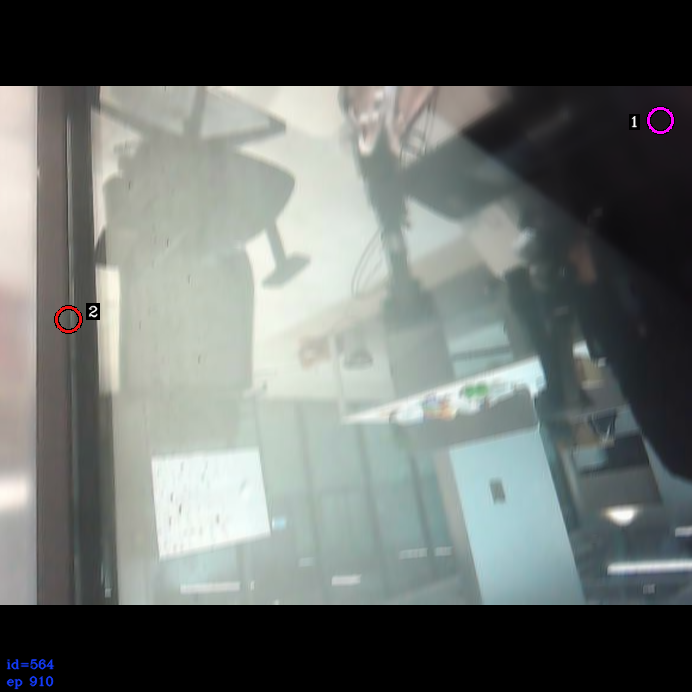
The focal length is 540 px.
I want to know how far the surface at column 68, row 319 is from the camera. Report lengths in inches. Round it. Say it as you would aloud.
Twenty-seven inches

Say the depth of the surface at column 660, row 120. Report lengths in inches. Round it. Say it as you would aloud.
Forty-three inches

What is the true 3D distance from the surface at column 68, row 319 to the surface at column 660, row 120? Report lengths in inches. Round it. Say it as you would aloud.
Forty-five inches

